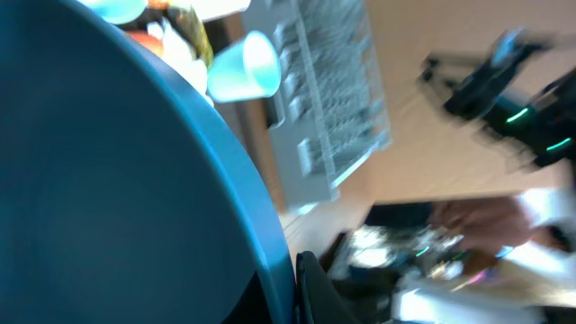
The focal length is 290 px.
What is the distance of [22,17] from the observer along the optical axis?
9.7 cm

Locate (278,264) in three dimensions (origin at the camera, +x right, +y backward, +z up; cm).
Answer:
(-0.3, -7.2, -2.5)

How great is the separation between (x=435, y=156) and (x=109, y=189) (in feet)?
3.218

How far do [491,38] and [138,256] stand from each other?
96.2 cm

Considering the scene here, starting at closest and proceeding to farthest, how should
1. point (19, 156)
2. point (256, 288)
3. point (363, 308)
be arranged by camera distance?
1. point (256, 288)
2. point (19, 156)
3. point (363, 308)

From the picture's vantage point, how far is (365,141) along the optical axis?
861 millimetres

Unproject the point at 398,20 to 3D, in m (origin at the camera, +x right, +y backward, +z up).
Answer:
(0.319, -0.859, 0.421)

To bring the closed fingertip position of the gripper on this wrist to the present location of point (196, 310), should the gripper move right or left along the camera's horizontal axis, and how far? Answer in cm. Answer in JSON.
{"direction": "left", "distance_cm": 3.9}

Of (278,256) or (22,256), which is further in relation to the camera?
(22,256)

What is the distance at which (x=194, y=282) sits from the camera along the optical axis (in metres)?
0.124

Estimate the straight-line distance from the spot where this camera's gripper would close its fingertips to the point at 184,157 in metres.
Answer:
0.056

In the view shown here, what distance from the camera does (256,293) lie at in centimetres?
6.5

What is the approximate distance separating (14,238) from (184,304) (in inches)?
3.69

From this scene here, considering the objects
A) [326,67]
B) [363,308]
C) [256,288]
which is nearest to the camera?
[256,288]

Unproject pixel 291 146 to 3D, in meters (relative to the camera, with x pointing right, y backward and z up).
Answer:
(0.001, -0.504, 0.028)

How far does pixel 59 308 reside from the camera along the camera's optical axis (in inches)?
5.76

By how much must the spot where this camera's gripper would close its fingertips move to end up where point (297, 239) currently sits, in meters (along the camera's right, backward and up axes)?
(0.015, -0.466, -0.115)

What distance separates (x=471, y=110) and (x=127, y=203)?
16.21 inches

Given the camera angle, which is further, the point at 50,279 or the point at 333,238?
the point at 333,238

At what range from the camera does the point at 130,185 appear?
127 mm

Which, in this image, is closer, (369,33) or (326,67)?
(326,67)

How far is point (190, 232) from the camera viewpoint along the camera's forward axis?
0.121 meters

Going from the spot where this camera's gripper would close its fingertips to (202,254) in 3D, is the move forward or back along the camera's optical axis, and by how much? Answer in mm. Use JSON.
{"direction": "forward", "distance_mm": 25}

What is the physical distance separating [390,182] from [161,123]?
3.337ft

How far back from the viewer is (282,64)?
1.572ft

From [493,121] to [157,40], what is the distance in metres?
0.430

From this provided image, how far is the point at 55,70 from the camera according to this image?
0.113 m
